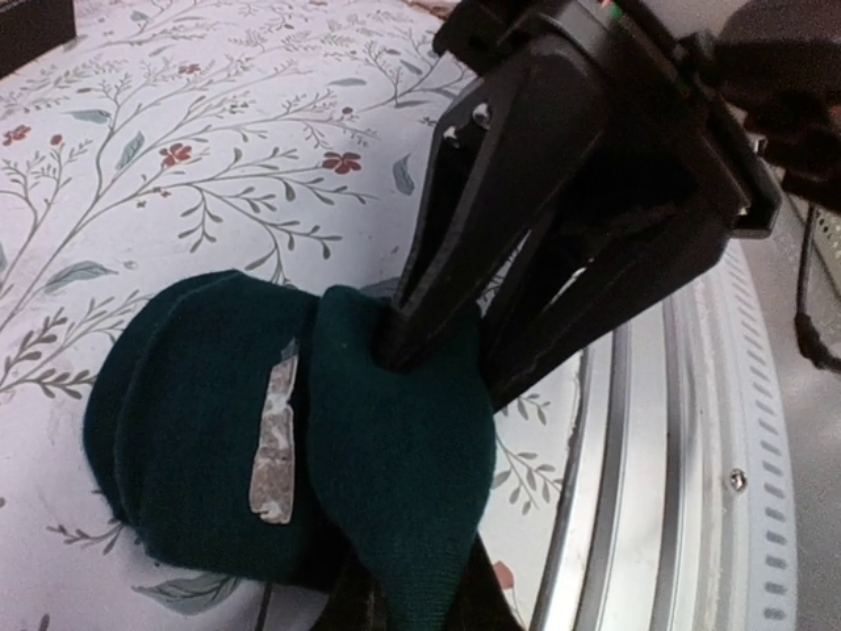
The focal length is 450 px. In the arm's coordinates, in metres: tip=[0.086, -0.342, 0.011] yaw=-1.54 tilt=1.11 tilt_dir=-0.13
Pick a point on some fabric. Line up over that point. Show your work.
Fabric: at (401, 446)
Going straight down, the gripper lands at: (418, 536)
Gap right in the image ~ -0.010 m
Gap up in the image ~ 0.014 m
Image right, in the arm's axes = (cos(yaw), sin(yaw)) = (cos(-1.54), sin(-1.54)) = (0.031, -1.000)
Image up, in the arm's axes = (-sin(yaw), cos(yaw)) = (1.000, 0.031)
Move = gap right * image right + gap up * image up = -0.010 * (0.031, -1.000) + 0.014 * (1.000, 0.031) = (0.014, 0.010) m
Goal = tip + move = (0.086, -0.342) + (0.014, 0.010) = (0.100, -0.332) m
Distance to move = sqrt(0.014**2 + 0.010**2) = 0.017 m
Lined up to begin with (within 0.02 m)? 0.017 < 0.02, so yes
